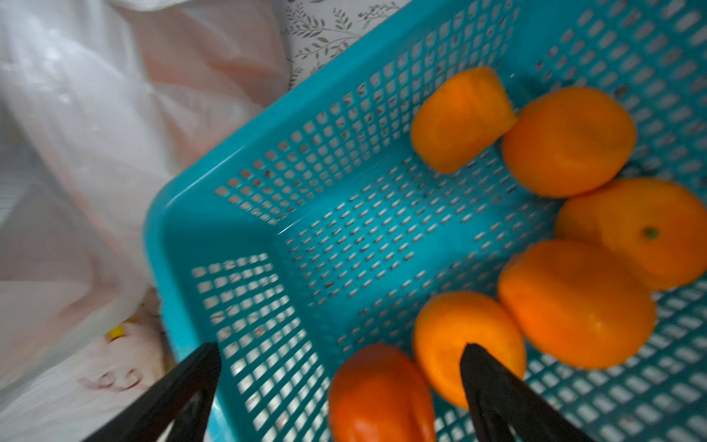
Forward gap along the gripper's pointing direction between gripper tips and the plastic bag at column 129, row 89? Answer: 7.4 cm
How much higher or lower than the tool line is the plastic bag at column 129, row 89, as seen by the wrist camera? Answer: up 8.6 cm
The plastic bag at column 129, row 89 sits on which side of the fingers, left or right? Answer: left
